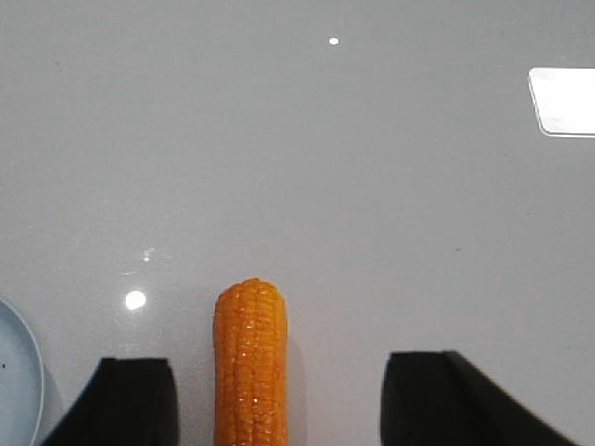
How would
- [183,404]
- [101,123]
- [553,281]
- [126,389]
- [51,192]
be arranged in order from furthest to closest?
[101,123] → [51,192] → [553,281] → [183,404] → [126,389]

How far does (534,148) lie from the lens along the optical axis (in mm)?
495

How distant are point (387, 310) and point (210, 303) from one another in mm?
115

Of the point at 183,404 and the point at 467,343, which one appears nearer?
the point at 183,404

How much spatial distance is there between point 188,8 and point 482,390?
22.19 inches

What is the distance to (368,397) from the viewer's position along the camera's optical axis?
14.72 inches

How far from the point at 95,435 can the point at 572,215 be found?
16.98 inches

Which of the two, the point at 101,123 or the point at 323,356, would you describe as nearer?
the point at 323,356

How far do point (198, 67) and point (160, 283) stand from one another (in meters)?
0.219

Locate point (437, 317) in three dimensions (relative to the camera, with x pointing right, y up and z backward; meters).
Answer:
(0.090, -0.060, -0.406)

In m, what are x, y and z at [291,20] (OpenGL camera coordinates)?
(-0.006, 0.188, -0.586)

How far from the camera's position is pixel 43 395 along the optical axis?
1.167 feet

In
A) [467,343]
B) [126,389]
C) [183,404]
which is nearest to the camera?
[126,389]

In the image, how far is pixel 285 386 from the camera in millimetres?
342

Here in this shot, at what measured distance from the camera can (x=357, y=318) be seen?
40.4 cm

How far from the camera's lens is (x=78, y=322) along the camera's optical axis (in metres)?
0.398

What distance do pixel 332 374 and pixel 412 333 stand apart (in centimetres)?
5.8

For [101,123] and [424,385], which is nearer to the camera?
[424,385]

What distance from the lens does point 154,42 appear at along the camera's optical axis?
0.565 m

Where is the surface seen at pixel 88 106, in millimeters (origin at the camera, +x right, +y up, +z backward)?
(-174, 97, -515)

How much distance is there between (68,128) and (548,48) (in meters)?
0.416

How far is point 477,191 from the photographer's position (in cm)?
46.8

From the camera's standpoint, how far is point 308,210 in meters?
0.454
